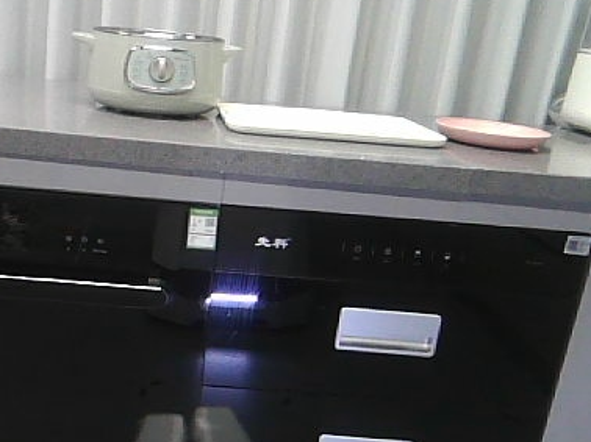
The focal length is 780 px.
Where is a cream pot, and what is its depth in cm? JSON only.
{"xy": [146, 71], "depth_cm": 126.8}
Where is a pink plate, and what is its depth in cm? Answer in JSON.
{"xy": [487, 133], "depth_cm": 130.2}
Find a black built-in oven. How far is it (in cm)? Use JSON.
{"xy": [382, 352], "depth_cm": 125.7}
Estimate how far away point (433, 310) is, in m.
1.233
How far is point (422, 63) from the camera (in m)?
1.728
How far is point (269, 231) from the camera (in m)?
1.184
